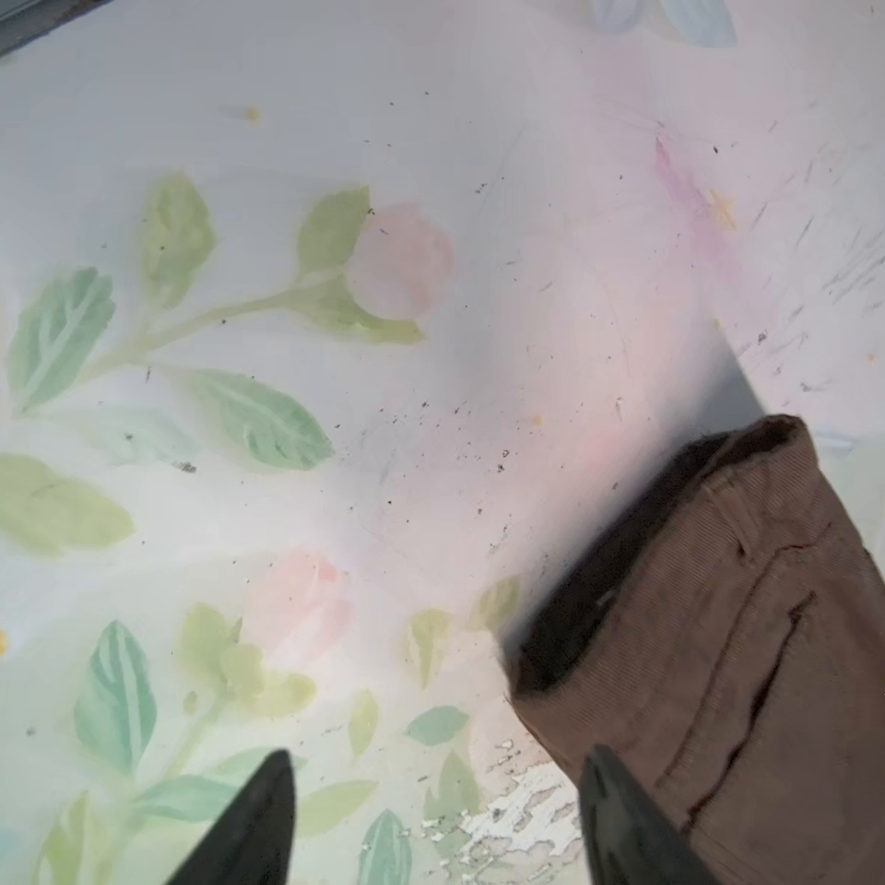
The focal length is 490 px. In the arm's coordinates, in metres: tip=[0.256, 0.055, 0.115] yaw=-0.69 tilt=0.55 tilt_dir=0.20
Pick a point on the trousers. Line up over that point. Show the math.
Trousers: pixel (765, 658)
Spot straight below the gripper: (330, 604)
Offset right in the image ≈ 0.223 m
Offset up in the image ≈ -0.045 m
Image right, in the arm's axes = (cos(yaw), sin(yaw)) = (cos(-0.69), sin(-0.69)) = (0.771, -0.637)
Image up, in the arm's axes = (-sin(yaw), cos(yaw)) = (0.637, 0.771)
Move = offset right * image right + offset up * image up = 0.223 * (0.771, -0.637) + (-0.045) * (0.637, 0.771) = (0.143, -0.177) m
New position = tip + move = (0.256, 0.055) + (0.143, -0.177) = (0.399, -0.122) m
Length of the move = sqrt(0.143^2 + (-0.177)^2) = 0.228 m
Lined up to begin with (within 0.02 m)? 0.228 >= 0.02, so no
